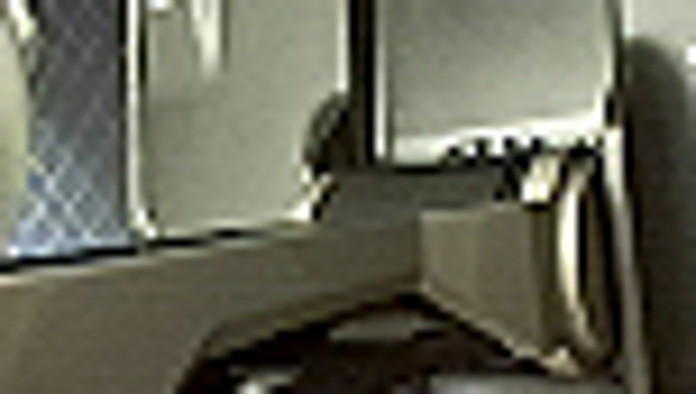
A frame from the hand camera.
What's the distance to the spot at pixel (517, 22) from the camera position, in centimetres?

51.2

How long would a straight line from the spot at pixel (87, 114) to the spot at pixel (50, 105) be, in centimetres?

9.0

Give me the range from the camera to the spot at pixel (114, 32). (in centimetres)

116.0

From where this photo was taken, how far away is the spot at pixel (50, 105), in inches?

49.9

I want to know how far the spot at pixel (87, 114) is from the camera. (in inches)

47.8

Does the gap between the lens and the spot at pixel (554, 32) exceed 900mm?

Nope.

